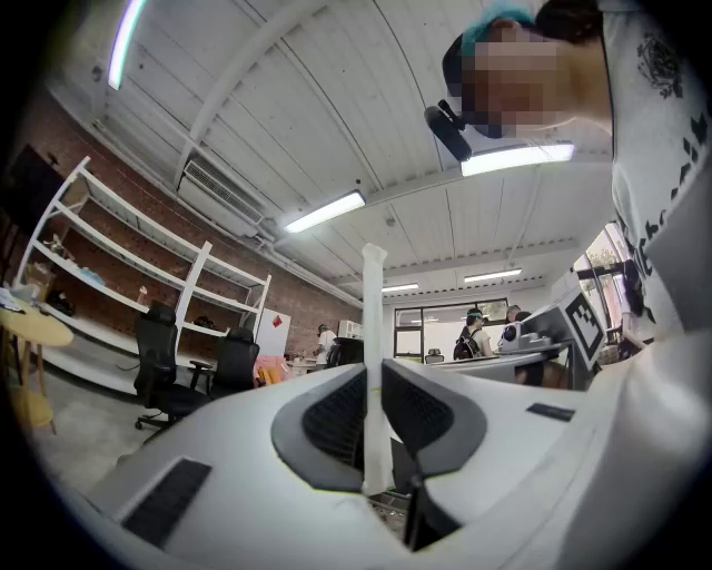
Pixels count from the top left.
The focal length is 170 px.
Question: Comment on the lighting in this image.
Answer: The room is brightly lit by long ceiling lights, with daylight also coming through the windows.

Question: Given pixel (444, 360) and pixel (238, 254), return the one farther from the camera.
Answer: I think pixel (444, 360).

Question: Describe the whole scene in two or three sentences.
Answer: A white gripper with dark, textured fingers holds an upright white stick-like object in a large room with a brick wall and a white ceiling. White shelves, black office chairs and a small round table stand on the left, while a person with a pixelated face leans in at the upper right. A few other people are in the background near the windows.

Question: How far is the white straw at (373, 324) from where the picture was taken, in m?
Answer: Its depth is about 0.11 m.

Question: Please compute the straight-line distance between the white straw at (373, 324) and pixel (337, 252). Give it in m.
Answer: Approximately 2.69 m.

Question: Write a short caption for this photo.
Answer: A gripper holds up a slender white object in a busy workshop-like room.

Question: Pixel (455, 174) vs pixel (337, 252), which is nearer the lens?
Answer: It looks like pixel (455, 174) is nearer.

